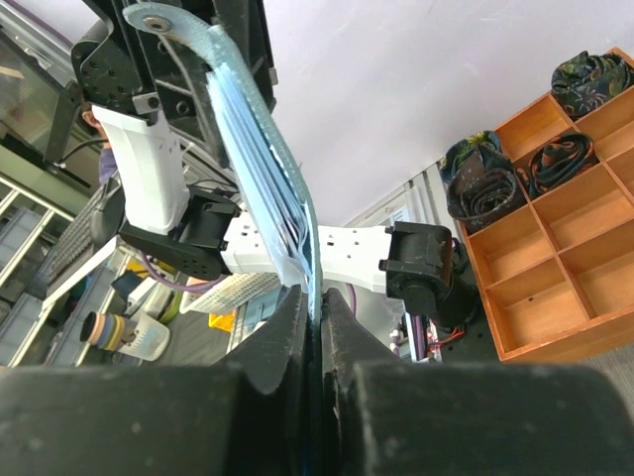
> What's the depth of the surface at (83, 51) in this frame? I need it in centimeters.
From the lens, the surface at (83, 51) is about 30.8 cm away.
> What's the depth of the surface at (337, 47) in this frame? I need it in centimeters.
The surface at (337, 47) is at a depth of 62.8 cm.
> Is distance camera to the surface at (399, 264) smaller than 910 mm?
yes
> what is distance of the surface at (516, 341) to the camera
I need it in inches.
The estimated depth of the surface at (516, 341) from the camera is 18.0 in.
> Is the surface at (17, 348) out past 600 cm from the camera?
no
